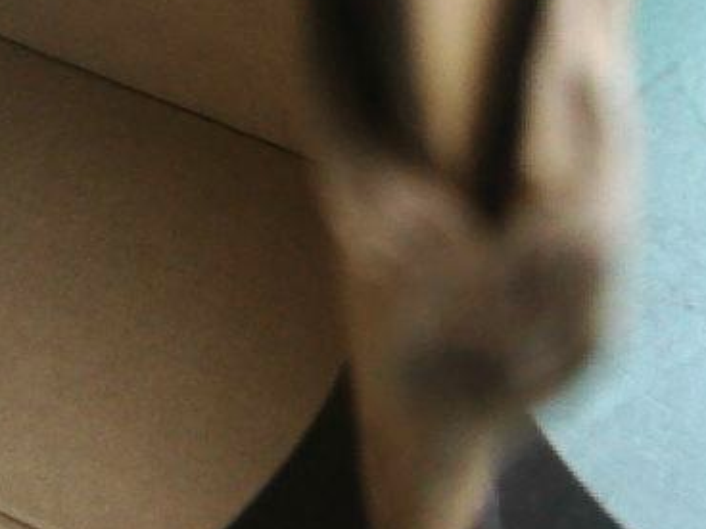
How far is the spot at pixel (206, 275) from where the picture was taken in meters?

0.216 metres

how far between the spot at pixel (206, 275) and the spot at pixel (509, 522)
Use meters.

0.143 metres

Estimate how far from the lens the spot at pixel (509, 522) is. Use meters.

0.082 metres

i need the depth for the spot at pixel (670, 313)
Use meters.

0.217 metres

